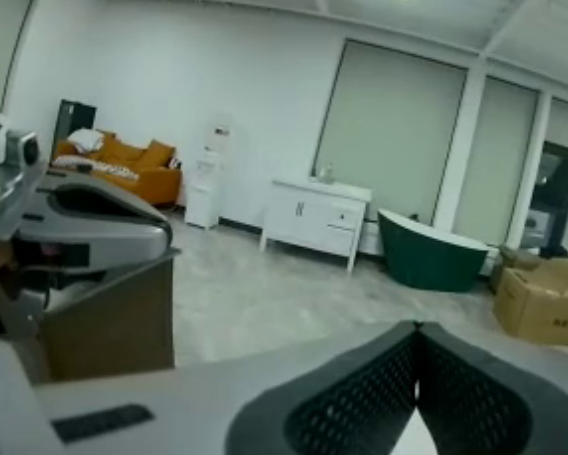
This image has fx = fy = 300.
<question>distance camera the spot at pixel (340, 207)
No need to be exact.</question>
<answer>~295 cm.</answer>
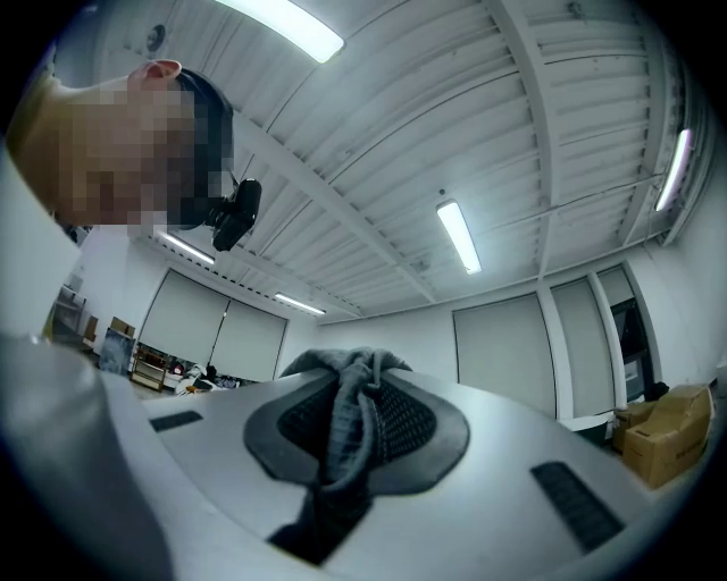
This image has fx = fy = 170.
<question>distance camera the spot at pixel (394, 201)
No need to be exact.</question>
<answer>~159 cm.</answer>
